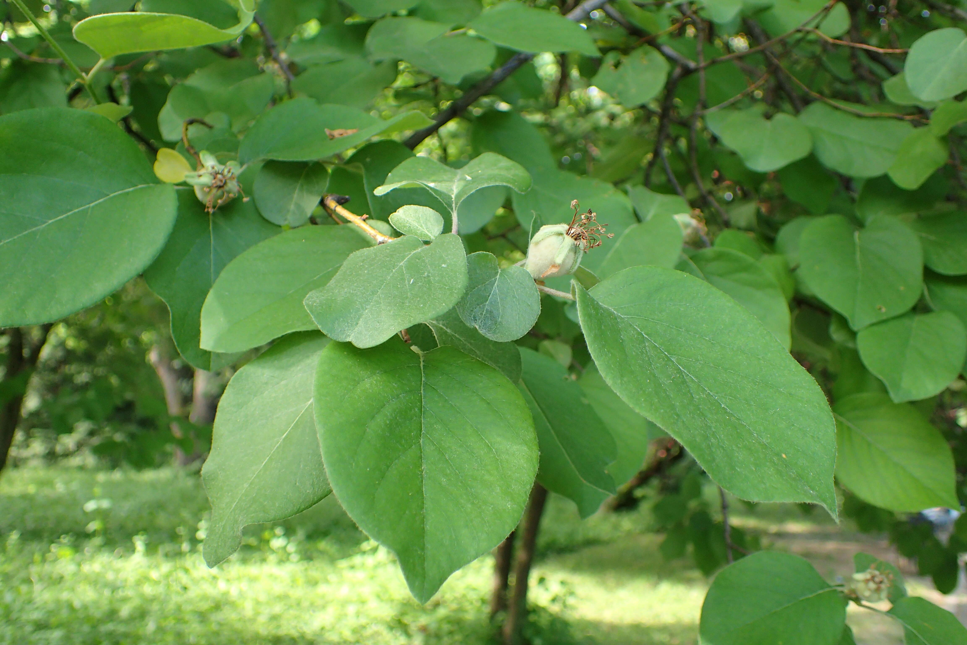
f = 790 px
**Which is at a greater distance from the camera, the thin brown branch at pixel (663, 122) or the green leaf at pixel (424, 452)?**
the thin brown branch

**The spot at pixel (360, 328) or the small unripe fruit at pixel (563, 246): which one is farther away from the camera?**
the small unripe fruit at pixel (563, 246)

**depth check: the large green leaf at pixel (713, 383) vs the tree branch at pixel (275, 53), which is farther**
the tree branch

**Where along the depth axis is the spot at pixel (816, 477), counting from the camera?**
21.1 cm

**The spot at pixel (473, 523) and the spot at pixel (84, 253): which one is nearer to the camera?**
the spot at pixel (473, 523)

